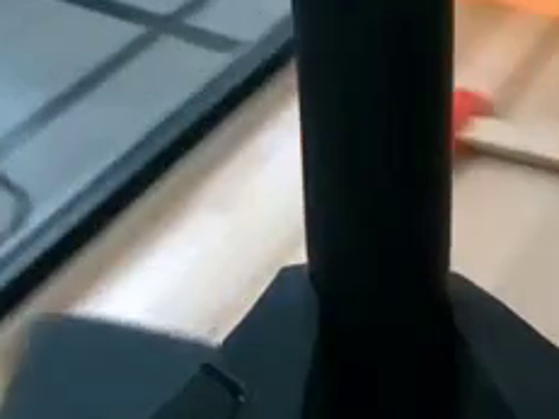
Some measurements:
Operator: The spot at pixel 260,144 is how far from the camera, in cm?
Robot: Approximately 44.2 cm.
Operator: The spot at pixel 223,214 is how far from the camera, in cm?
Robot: Approximately 40.6 cm.
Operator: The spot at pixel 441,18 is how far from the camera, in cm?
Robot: Approximately 8.1 cm.
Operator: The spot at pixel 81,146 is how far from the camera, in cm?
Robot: Approximately 192.7 cm.
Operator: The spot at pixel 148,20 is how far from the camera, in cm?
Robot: Approximately 232.8 cm.
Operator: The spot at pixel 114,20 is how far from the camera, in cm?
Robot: Approximately 236.2 cm.
